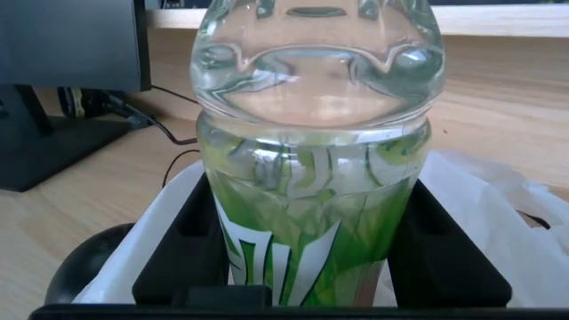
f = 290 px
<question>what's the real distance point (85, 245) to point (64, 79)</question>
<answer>roughly 0.215 m</answer>
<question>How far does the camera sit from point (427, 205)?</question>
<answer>Looks like 0.089 m.</answer>
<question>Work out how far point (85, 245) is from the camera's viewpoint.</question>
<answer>About 0.208 m from the camera.</answer>
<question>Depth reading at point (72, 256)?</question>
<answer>The camera is 0.203 m from point (72, 256).</answer>
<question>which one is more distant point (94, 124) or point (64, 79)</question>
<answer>Point (94, 124), by depth.</answer>
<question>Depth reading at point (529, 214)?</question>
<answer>Point (529, 214) sits about 0.187 m away.</answer>
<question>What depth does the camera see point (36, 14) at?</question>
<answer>The camera is 0.312 m from point (36, 14).</answer>
